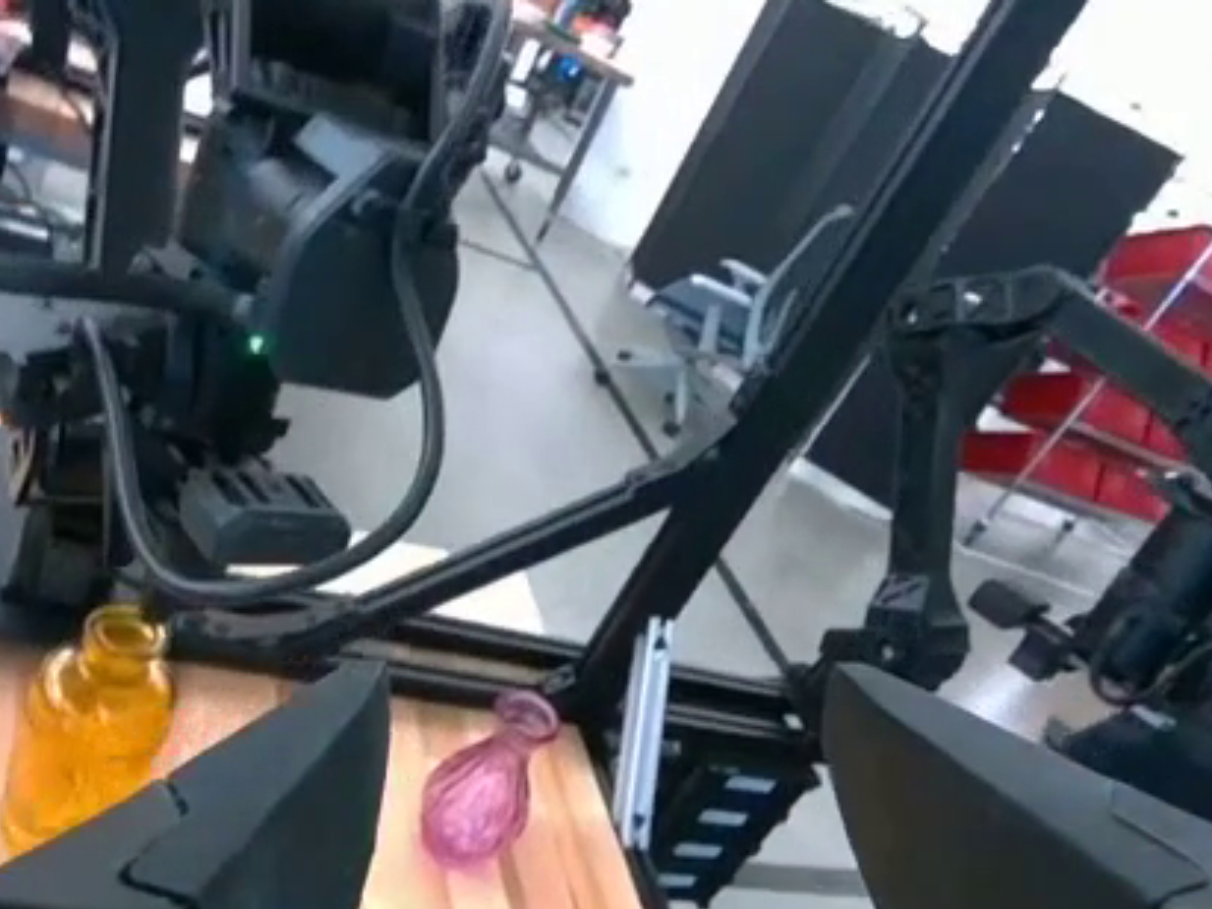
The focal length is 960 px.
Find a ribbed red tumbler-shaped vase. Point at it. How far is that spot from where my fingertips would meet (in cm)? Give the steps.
Where the fingertips would meet: pixel (622, 708), depth: about 11.0 cm
Ribbed red tumbler-shaped vase: pixel (479, 780), depth: about 53.7 cm
Forward = object depth - fingertip depth = 53.7 - 11.0 = 42.7 cm
Right of the fingertips: about -4.1 cm
Down from the fingertips: about 11.6 cm
Straight-line distance = sqrt(forward^2 + right^2 + down^2) = sqrt(42.7^2 + (-4.1)^2 + 11.6^2) = 44.4 cm
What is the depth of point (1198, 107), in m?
4.080
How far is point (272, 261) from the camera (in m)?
0.297
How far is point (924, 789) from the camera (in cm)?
8.4
